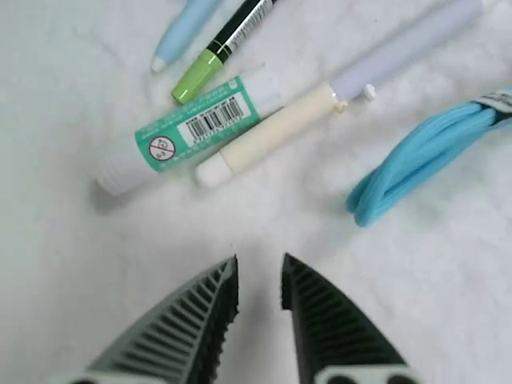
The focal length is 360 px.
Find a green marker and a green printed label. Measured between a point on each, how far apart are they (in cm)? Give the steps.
Green marker: pixel (253, 11), depth ≈ 15.4 cm
Green printed label: pixel (221, 114), depth ≈ 14.1 cm
Difference across the image ≈ 4.8 cm
Depth difference = 15.4 − 14.1 = 1.3 cm
Total distance = √(difference across the image² + depth difference²) = √(4.8² + 1.3²) = 5.0 cm
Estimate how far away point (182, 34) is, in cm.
16.1
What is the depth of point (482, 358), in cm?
12.2
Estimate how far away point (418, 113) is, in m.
0.141
